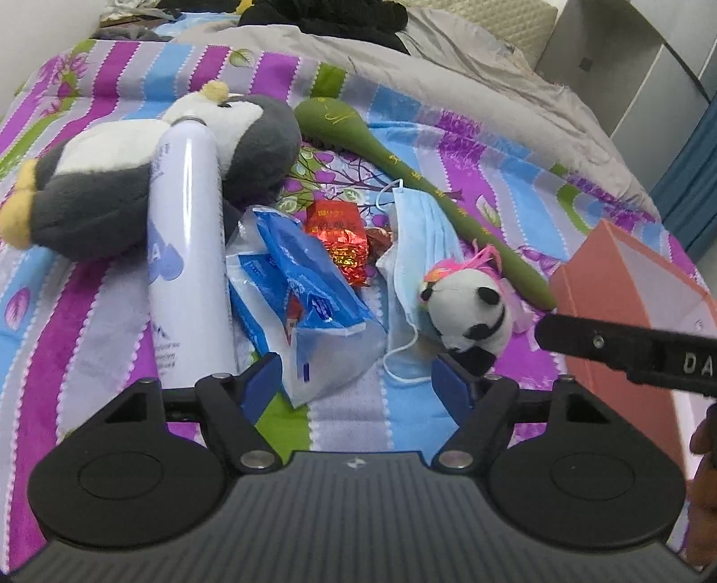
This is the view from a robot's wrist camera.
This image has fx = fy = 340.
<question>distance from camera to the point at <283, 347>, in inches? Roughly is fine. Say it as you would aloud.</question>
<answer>Nine inches.</answer>
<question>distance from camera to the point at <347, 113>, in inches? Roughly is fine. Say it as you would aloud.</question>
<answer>Seventeen inches.</answer>
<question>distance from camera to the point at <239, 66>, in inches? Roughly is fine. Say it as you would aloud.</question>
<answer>Seventeen inches.</answer>
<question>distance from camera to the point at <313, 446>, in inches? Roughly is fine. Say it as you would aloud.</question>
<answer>Eight inches.</answer>
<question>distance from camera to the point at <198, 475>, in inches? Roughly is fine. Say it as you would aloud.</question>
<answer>Two inches.</answer>
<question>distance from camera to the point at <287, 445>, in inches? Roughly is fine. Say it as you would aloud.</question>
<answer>Eight inches.</answer>
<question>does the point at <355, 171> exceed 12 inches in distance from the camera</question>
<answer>Yes.</answer>
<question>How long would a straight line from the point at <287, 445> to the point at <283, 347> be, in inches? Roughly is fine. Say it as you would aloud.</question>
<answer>Three inches.</answer>
